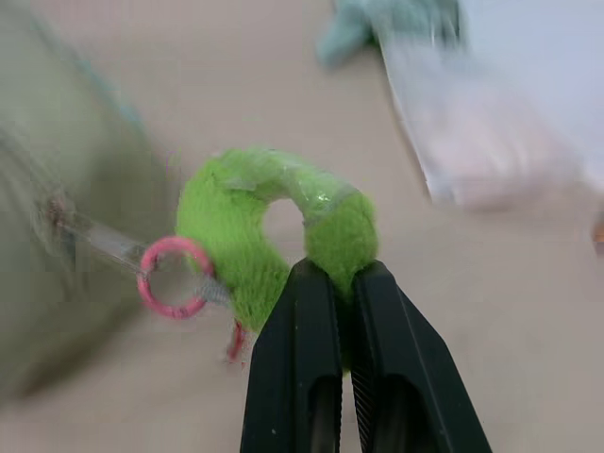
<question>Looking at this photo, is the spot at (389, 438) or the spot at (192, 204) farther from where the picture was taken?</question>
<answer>the spot at (192, 204)</answer>
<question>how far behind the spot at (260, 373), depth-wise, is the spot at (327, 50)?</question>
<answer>approx. 37.9 centimetres</answer>
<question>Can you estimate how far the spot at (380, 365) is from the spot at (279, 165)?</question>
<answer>approx. 5.9 centimetres</answer>
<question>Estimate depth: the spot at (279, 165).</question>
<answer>approx. 10.2 centimetres</answer>
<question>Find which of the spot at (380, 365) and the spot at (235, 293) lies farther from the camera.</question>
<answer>the spot at (235, 293)</answer>
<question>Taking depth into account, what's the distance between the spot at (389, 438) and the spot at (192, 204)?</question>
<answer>approx. 7.7 centimetres</answer>
